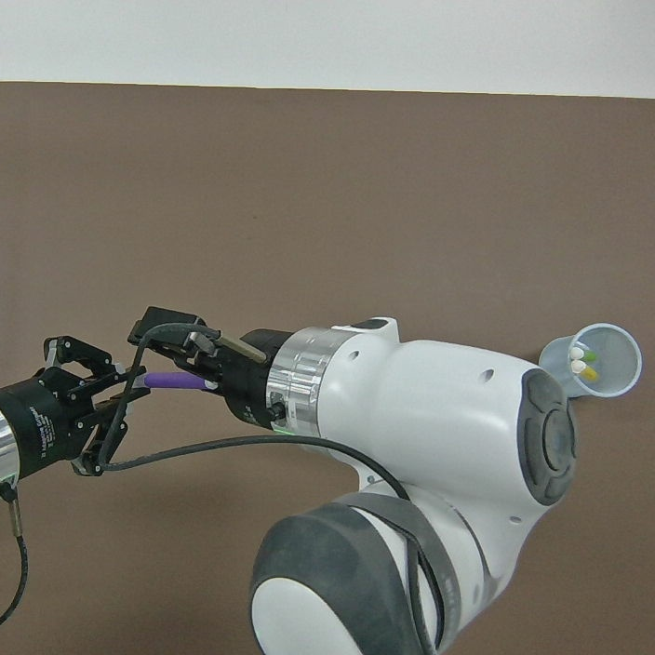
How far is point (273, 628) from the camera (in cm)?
32.9
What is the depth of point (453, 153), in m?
0.927
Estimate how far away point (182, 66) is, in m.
0.934
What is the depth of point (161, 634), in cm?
82.2
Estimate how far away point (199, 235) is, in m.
0.899
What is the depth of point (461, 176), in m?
0.923
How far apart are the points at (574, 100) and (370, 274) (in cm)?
40.2
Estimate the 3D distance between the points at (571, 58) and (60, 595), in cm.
104.8
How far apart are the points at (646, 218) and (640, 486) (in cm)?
37.7
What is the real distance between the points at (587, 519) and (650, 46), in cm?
69.8
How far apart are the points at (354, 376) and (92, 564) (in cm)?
58.2
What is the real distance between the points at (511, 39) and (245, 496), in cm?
77.4
